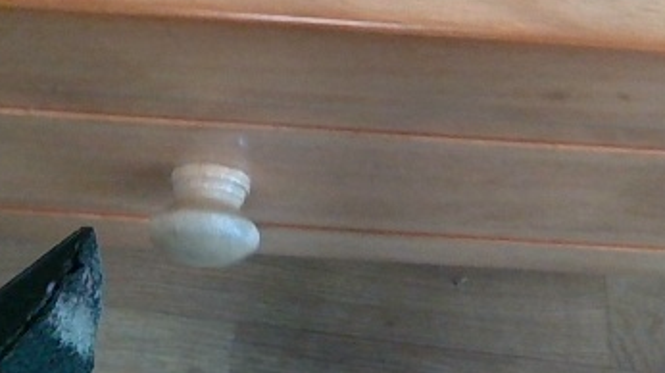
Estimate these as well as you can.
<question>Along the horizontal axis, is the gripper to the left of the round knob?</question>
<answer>no</answer>
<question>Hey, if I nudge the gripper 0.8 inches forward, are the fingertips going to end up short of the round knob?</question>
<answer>yes</answer>
